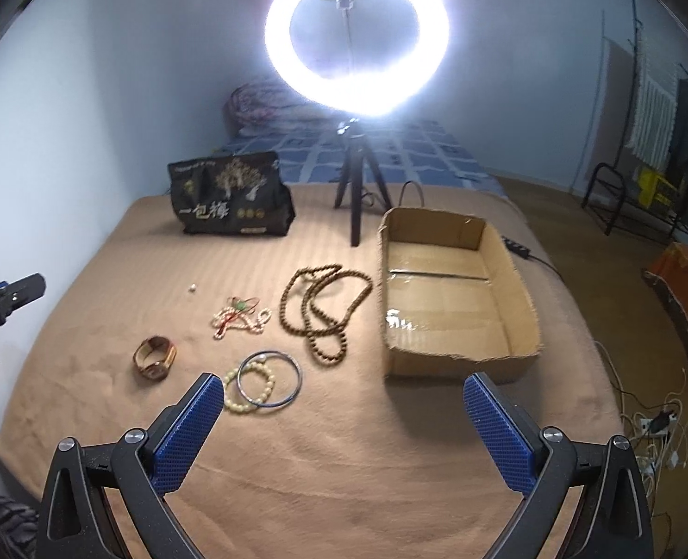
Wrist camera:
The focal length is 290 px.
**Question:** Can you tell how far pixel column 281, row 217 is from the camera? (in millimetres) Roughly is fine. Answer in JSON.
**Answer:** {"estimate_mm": 462}

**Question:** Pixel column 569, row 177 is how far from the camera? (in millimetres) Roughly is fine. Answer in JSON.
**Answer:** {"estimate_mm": 1465}

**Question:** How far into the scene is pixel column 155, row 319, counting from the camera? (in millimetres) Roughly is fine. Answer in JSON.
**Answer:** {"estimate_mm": 345}

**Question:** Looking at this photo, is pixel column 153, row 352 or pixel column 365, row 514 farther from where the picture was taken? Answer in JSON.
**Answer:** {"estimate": "pixel column 153, row 352"}

